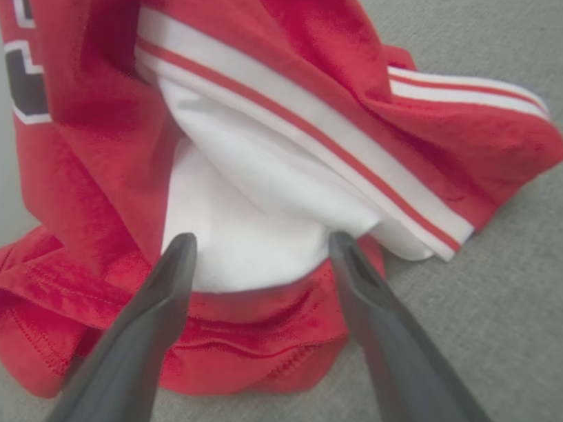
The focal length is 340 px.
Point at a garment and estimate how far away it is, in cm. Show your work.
Location: (227, 118)
Edge pixels: (21, 175), (536, 175)
Apparent size = 536 - 21 = 515 px
Actual size: about 17.1 cm
Depth = focal length * actual size / apparent size = 340 * 17.1 / 515 = 11.3 cm
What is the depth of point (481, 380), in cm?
9.9
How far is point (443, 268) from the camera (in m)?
0.121
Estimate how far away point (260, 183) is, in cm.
10.5
